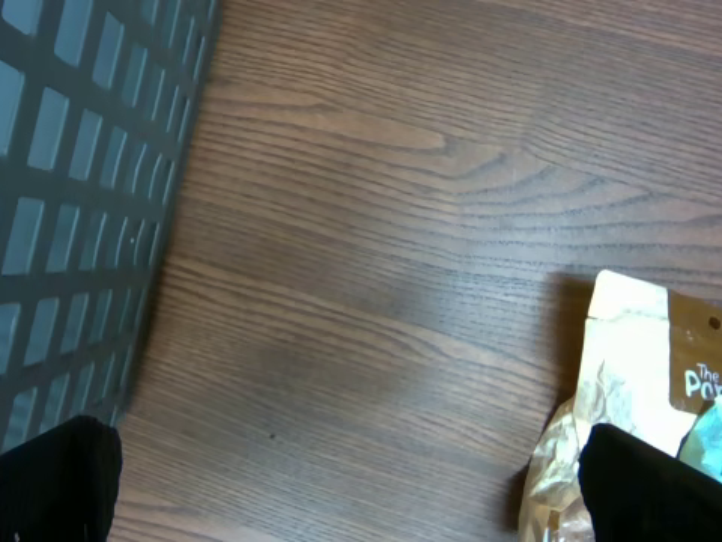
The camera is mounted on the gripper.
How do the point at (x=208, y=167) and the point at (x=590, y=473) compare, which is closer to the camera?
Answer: point at (x=590, y=473)
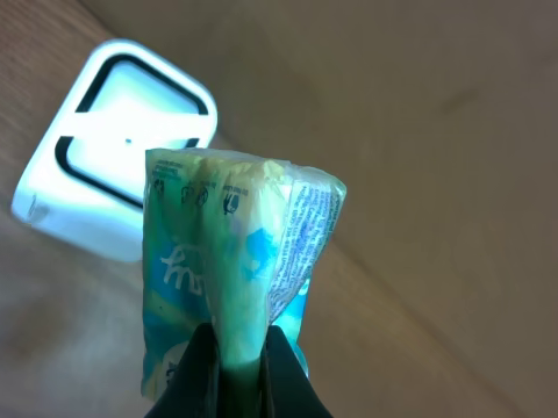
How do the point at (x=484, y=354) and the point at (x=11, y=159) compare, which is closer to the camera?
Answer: point at (x=11, y=159)
